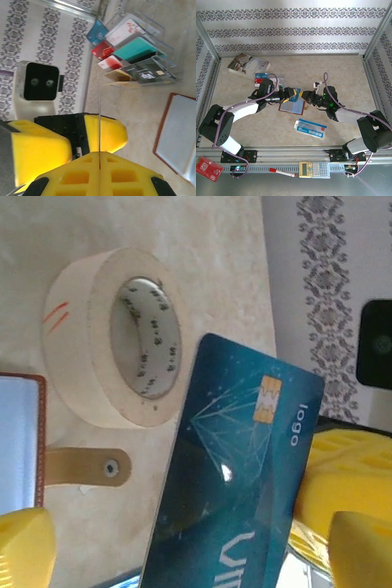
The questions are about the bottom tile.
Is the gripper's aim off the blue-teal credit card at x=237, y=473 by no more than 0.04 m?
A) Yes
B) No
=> A)
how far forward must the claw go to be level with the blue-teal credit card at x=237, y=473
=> 0.005 m
